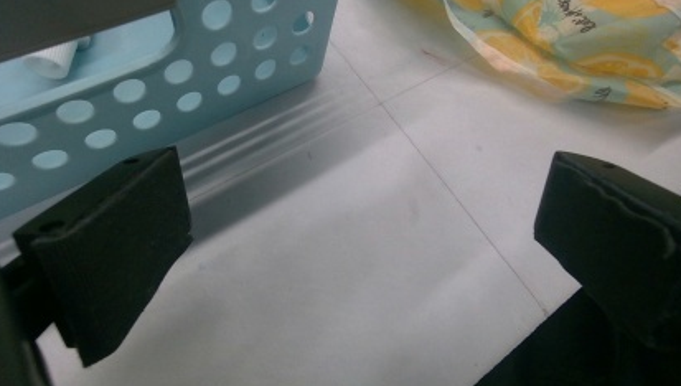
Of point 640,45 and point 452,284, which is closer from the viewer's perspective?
point 452,284

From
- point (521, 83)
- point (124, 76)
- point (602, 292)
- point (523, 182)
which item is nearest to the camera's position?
point (602, 292)

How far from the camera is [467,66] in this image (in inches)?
7.01

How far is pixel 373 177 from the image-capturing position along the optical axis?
146 mm

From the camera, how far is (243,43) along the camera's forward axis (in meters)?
0.12

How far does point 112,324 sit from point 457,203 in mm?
124

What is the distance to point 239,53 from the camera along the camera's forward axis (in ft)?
0.39

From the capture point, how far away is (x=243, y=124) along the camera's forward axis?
14.8cm

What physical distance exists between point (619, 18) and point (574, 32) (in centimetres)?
1.7

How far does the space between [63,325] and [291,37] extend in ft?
0.35

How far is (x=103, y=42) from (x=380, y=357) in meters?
0.17

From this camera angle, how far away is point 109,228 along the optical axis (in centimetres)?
6.1

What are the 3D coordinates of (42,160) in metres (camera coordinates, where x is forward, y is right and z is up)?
(0.107, -0.091, 0.010)

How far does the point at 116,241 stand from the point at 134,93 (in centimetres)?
6.1

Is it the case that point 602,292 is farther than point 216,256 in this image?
No

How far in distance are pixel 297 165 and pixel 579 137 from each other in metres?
0.14

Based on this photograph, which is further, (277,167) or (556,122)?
(556,122)

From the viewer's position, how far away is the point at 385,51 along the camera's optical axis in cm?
17.5

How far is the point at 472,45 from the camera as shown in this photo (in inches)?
7.11

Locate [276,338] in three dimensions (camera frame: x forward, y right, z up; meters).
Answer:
(0.118, -0.021, -0.048)

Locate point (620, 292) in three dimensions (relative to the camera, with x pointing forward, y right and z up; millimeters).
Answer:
(67, 53, -19)

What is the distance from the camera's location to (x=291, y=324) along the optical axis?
12.0 cm

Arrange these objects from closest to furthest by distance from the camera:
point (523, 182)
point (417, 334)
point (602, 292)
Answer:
point (602, 292) → point (417, 334) → point (523, 182)
